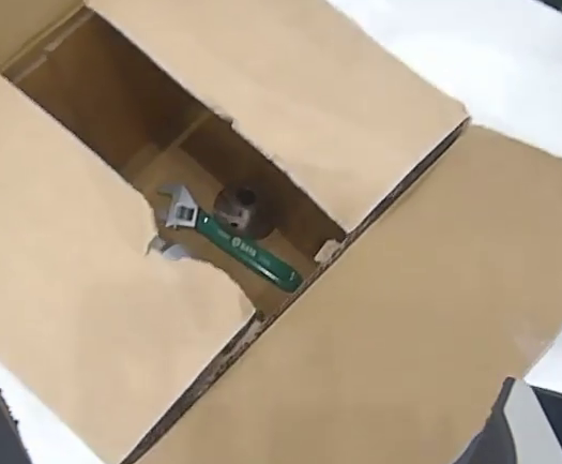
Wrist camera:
The Euclidean distance from the green-handled wrench located at (232, 244) to the surface at (316, 237) measures 2.9 inches.
Measured from the camera, the green-handled wrench located at (232, 244) is 18.4 inches away.
The straight-line distance between the surface at (408, 70) and the surface at (351, 98) is 1.8 inches.
Comparing how far the surface at (316, 237) and the surface at (408, 70) are from the camera, the farther is the surface at (316, 237).
Taking depth into account, the surface at (465, 348) and the surface at (292, 27) are 9.3 inches apart.
The camera sees the surface at (517, 74) at a depth of 23.7 inches.
Of the surface at (332, 116) and the surface at (465, 348), the one with the larger depth is the surface at (332, 116).
The scene depth at the surface at (351, 98) is 13.8 inches.
